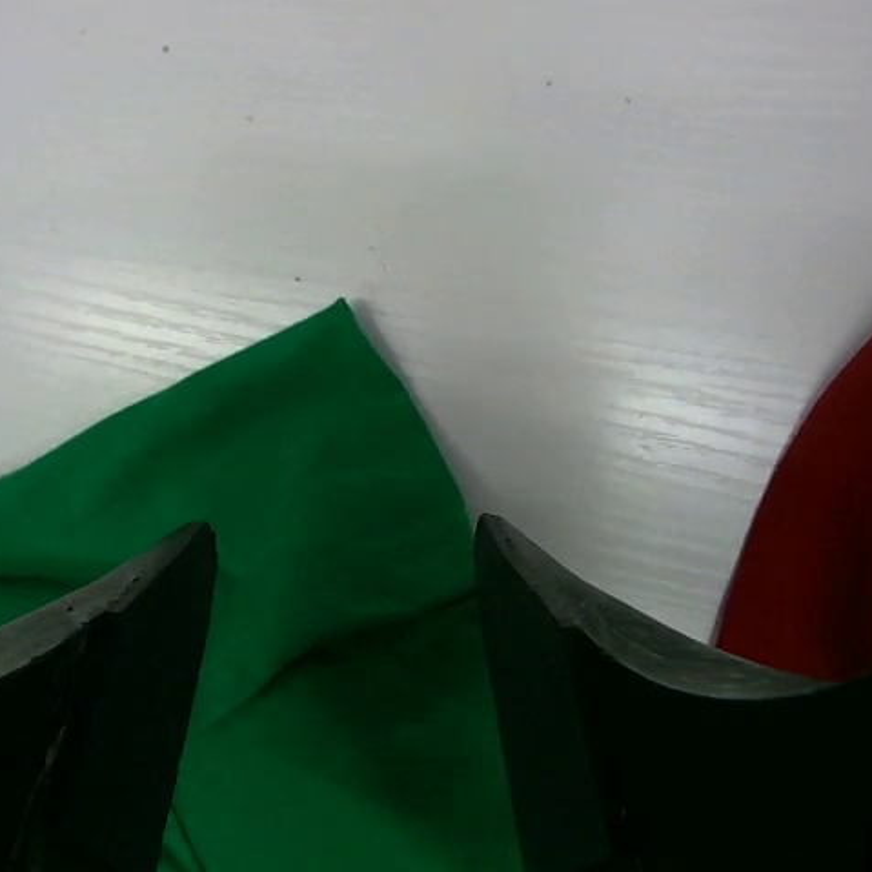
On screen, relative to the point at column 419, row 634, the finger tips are higher.
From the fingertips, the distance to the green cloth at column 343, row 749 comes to 59 mm.
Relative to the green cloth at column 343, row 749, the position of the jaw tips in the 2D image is higher.
